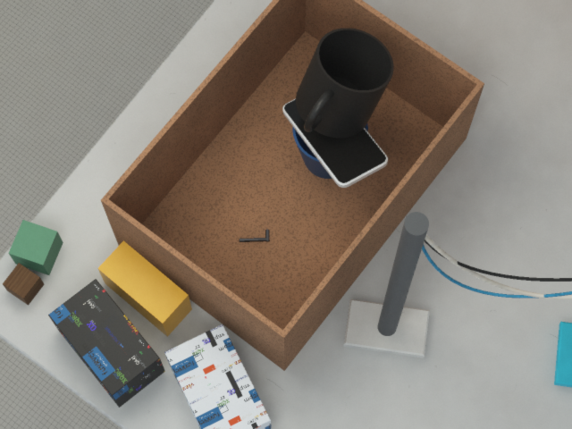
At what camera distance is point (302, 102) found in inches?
61.97

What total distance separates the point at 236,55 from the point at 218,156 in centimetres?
17.0

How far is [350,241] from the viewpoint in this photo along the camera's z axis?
5.507 feet

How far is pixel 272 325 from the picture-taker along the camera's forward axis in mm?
1473

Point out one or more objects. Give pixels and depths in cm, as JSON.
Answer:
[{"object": "block", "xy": [145, 288], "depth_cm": 159.4}]

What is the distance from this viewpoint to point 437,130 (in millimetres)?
1726

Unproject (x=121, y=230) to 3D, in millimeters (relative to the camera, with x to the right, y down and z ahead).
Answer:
(-192, 18, 1582)

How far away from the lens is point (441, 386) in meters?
1.62

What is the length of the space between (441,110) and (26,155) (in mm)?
1238

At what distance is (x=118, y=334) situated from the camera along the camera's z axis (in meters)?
1.57

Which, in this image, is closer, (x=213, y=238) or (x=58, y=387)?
(x=213, y=238)

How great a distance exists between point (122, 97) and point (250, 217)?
3.670 feet

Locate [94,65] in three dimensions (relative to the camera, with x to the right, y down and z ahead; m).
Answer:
(-0.392, -0.304, 2.766)

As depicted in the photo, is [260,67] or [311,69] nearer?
[311,69]

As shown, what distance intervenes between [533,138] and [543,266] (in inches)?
6.73

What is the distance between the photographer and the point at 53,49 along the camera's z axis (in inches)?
109.37

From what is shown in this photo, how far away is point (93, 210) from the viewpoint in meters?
1.70

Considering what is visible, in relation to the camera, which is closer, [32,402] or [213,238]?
[213,238]
